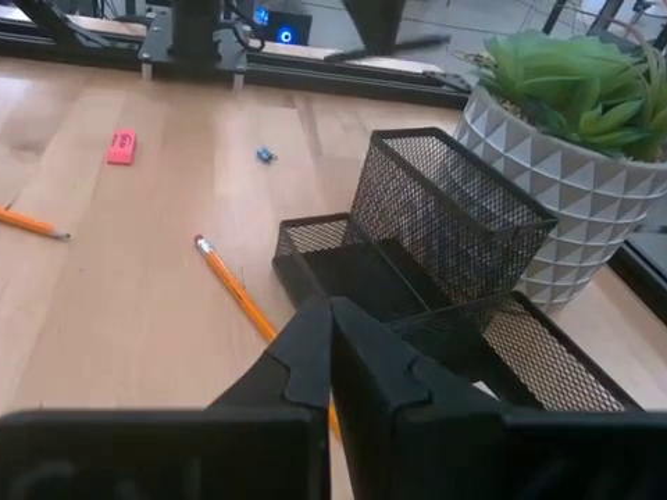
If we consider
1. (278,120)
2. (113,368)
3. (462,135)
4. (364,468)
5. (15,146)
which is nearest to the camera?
(364,468)

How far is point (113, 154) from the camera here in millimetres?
363

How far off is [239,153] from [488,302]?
0.27 meters

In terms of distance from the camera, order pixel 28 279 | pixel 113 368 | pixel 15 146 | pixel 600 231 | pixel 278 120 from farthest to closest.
1. pixel 278 120
2. pixel 15 146
3. pixel 600 231
4. pixel 28 279
5. pixel 113 368

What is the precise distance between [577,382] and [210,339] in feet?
0.64

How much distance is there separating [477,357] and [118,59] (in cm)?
49.7

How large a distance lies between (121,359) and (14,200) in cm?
16.5

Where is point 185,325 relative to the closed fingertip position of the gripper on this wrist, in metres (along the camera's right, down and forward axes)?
(-0.086, 0.026, 0.147)

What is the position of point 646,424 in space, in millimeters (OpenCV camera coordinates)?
(24, 13, 37)

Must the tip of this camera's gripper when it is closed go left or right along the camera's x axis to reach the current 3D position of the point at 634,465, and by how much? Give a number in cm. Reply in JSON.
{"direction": "right", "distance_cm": 2.4}

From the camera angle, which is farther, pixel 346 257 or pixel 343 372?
pixel 346 257

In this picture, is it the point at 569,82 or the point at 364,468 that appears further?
the point at 569,82

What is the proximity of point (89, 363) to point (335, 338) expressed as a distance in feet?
0.63

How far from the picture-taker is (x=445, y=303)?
0.28 meters

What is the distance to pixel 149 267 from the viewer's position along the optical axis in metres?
0.28

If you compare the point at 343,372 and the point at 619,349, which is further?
the point at 619,349

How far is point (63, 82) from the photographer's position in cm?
45.3

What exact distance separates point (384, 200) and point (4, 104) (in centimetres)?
37.4

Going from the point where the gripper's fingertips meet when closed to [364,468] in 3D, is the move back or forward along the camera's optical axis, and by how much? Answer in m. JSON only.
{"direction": "back", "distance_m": 0.033}

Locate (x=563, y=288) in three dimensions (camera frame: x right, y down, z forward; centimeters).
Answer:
(15.3, 2.6, 31.7)

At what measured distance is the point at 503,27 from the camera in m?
4.38

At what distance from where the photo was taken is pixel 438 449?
49 millimetres

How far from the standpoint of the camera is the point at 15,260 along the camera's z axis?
260 mm

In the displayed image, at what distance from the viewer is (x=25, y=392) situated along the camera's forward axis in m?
0.20

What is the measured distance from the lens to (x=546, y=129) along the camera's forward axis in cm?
26.8

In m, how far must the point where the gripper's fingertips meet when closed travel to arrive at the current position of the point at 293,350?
0.04

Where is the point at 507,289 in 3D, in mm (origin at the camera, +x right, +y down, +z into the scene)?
(97, 22, 262)
